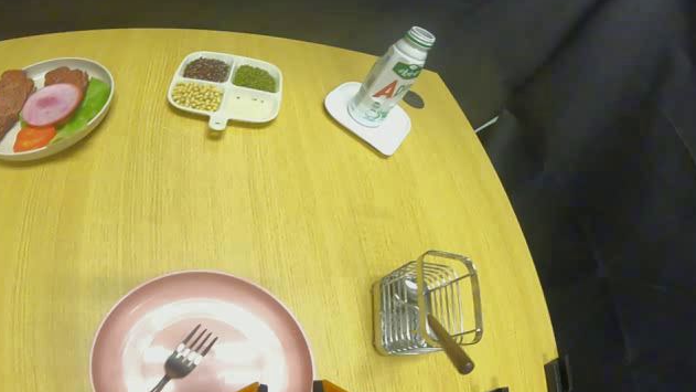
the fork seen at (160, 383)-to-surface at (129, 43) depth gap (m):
0.246
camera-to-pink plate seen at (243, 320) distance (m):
0.308
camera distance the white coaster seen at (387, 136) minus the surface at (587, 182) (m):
-0.202
